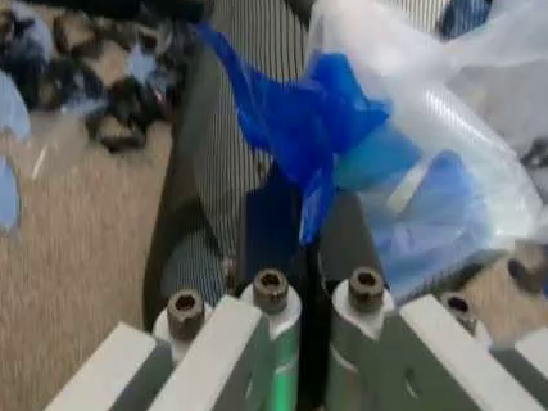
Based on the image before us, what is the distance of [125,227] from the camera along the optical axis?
1.271 ft

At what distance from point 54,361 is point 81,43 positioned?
0.918 feet

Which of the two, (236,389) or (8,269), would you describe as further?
(8,269)

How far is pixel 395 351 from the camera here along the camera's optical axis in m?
0.079

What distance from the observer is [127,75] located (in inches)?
18.77

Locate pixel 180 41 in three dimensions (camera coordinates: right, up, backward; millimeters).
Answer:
(-125, 162, -539)

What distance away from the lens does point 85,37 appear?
1.551 feet

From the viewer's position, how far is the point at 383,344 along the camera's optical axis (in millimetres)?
82

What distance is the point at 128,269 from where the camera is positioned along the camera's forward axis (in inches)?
14.58

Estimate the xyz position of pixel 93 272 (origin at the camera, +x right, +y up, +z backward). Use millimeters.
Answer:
(-156, -44, -353)

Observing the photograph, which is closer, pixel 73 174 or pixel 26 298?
pixel 26 298

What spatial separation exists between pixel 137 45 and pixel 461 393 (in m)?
0.497

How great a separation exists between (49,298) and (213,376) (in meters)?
0.312

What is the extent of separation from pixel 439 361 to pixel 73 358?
31.4 cm

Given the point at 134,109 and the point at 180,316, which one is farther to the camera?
the point at 134,109

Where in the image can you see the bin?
[271, 46]

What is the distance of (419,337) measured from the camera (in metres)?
0.073

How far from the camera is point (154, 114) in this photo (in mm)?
459
